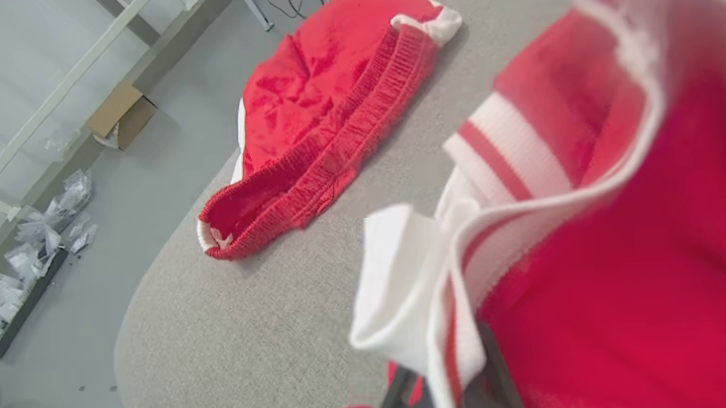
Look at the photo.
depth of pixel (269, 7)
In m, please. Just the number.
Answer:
1.589
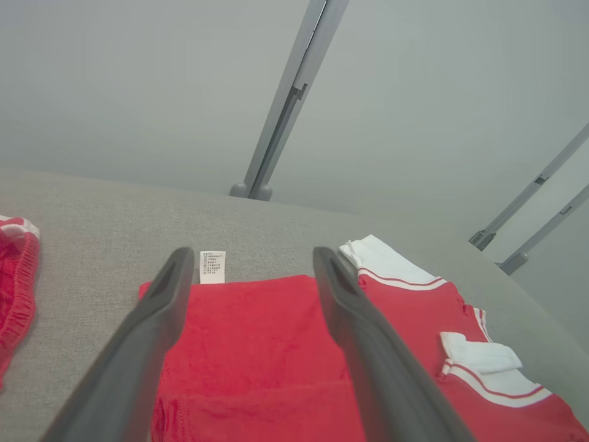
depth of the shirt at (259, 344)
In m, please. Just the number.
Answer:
0.259
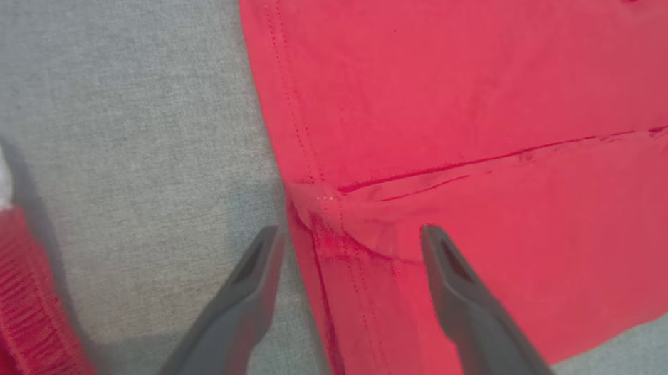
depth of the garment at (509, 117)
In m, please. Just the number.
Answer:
0.179
